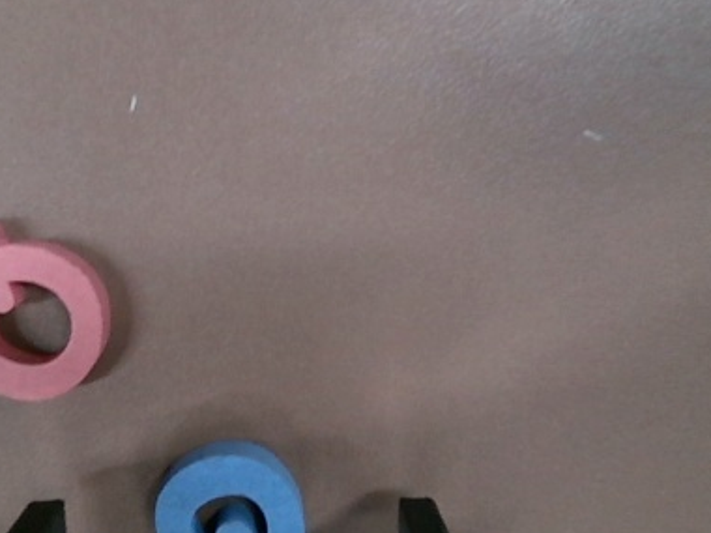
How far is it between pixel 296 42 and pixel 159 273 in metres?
0.056

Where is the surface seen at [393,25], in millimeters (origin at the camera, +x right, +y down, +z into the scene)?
(7, -49, 147)

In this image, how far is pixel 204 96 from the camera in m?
0.146

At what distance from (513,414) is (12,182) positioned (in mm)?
118

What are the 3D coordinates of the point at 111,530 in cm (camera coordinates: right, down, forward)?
(-5.5, 6.0, 15.8)

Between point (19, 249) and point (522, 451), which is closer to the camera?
point (19, 249)

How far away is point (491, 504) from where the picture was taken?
163mm

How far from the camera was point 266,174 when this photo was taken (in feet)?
0.489

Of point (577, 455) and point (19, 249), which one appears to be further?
point (577, 455)

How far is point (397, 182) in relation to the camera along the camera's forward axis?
15.1 cm

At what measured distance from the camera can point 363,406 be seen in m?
0.158

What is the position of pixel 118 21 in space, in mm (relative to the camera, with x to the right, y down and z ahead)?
(-48, -50, 142)

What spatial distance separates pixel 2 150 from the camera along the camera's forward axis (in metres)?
0.144

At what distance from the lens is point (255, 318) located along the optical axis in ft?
0.504

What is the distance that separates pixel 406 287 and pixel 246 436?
0.048 m

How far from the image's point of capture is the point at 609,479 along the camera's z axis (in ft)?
0.539

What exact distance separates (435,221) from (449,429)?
0.149 feet

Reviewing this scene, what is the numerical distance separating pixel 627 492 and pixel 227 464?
0.088 meters

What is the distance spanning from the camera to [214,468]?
0.491 feet

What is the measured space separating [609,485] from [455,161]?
79mm
